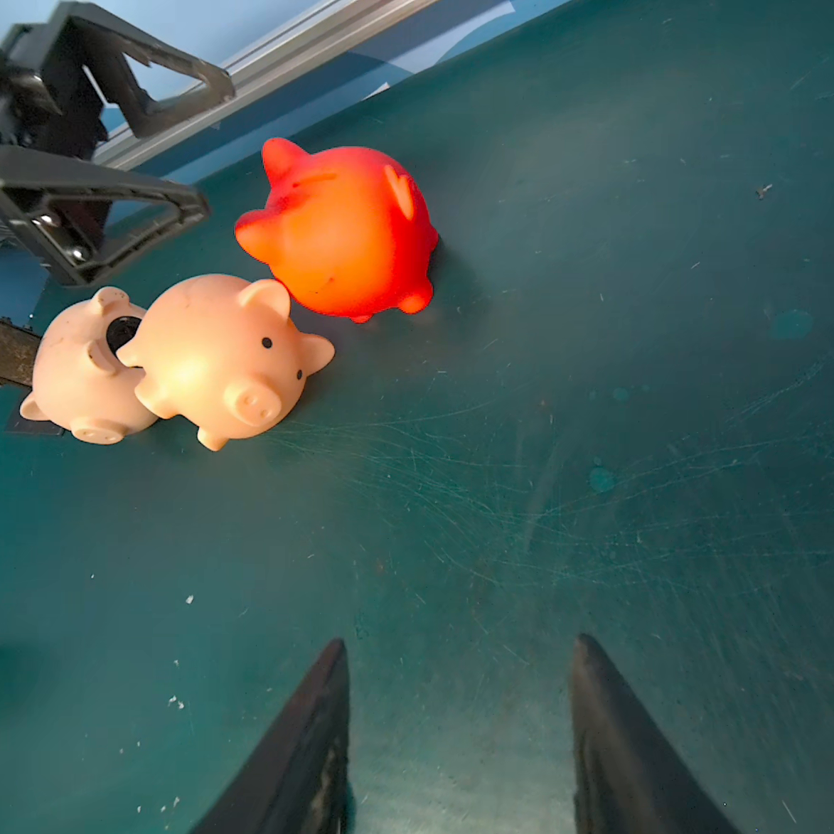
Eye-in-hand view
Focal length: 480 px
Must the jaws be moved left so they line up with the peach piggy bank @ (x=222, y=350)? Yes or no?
yes
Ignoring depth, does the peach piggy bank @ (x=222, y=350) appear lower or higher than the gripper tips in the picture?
higher
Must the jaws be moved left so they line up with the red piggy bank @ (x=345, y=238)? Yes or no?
yes
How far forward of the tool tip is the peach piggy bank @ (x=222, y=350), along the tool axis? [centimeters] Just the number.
23.0
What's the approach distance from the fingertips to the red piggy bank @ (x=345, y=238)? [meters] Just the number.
0.253
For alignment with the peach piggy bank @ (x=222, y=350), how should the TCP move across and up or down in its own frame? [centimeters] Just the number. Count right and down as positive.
[-14.9, 2.5]
